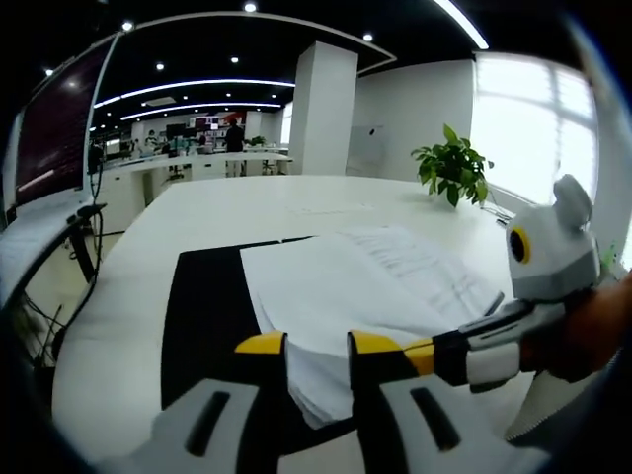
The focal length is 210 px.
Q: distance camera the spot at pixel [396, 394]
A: 4.7 cm from the camera.
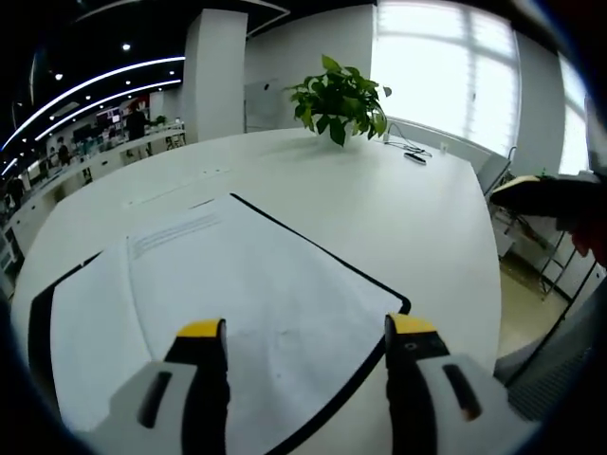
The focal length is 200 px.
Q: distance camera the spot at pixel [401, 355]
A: 6.6 cm from the camera.
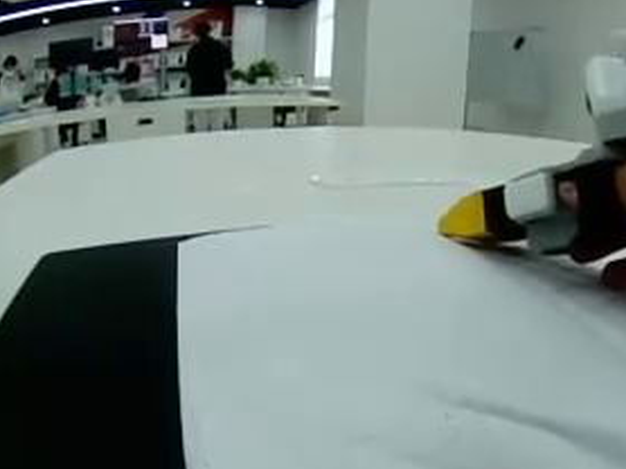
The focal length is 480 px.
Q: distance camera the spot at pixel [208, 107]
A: 232.0 cm from the camera.
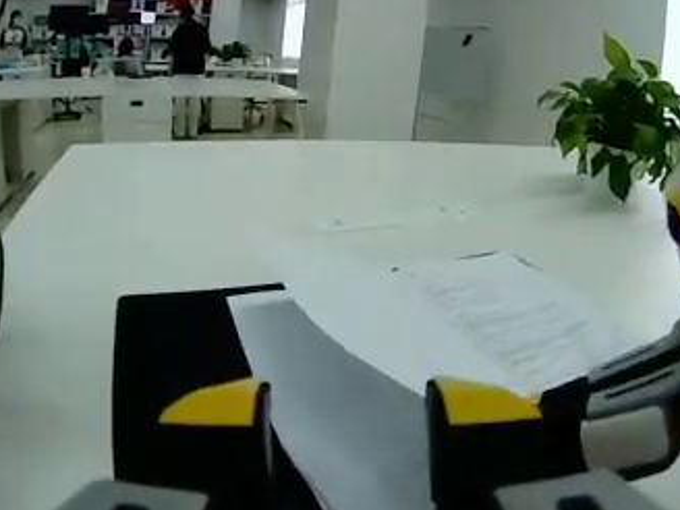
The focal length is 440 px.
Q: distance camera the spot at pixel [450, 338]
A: 37.6 cm from the camera.
